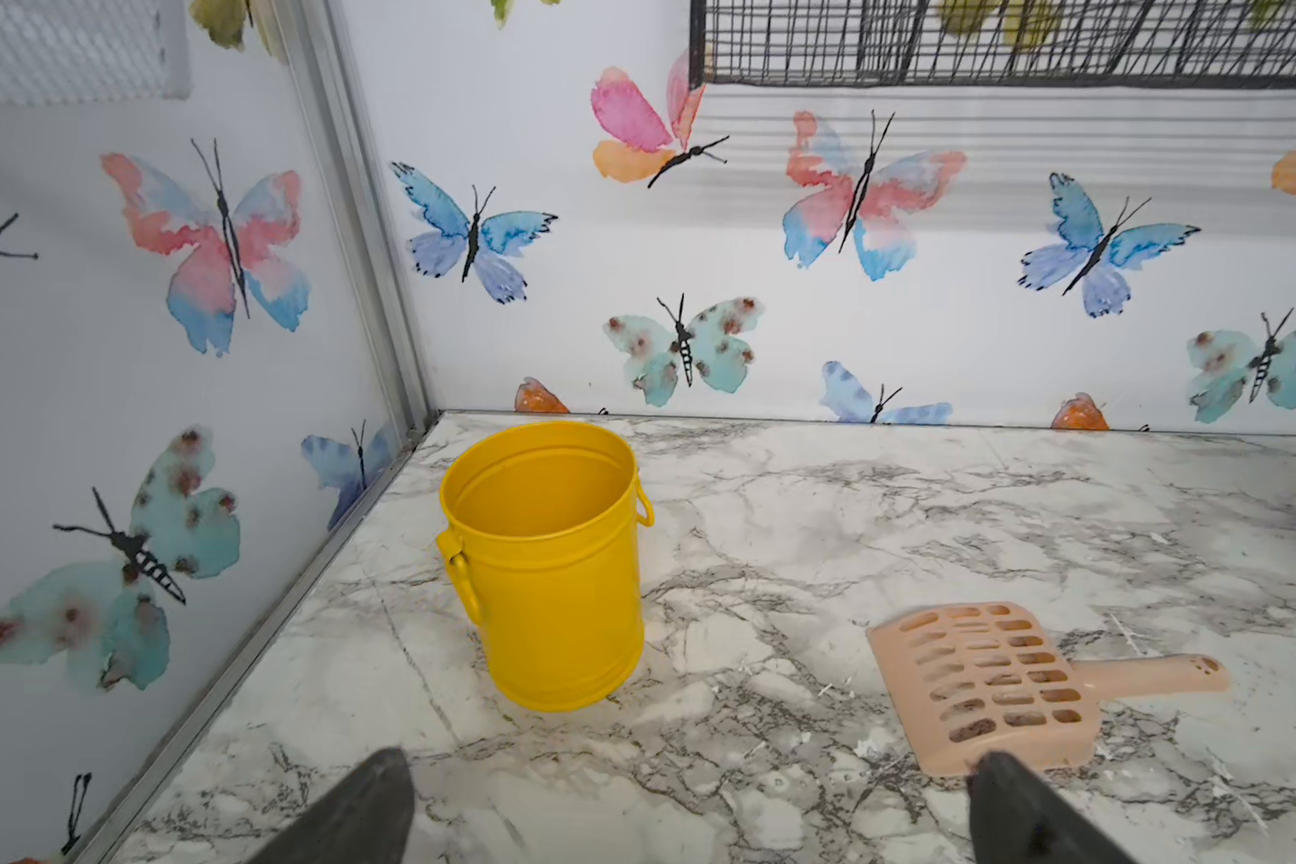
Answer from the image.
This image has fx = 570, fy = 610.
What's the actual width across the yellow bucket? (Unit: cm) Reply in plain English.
The width across the yellow bucket works out to 8.7 centimeters.

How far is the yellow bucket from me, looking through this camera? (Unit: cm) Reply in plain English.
Seen from the camera, the yellow bucket lies at a depth of 25.4 centimeters.

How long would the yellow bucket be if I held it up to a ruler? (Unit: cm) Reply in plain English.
Judging from the image, the yellow bucket is about 14.6 centimeters long.

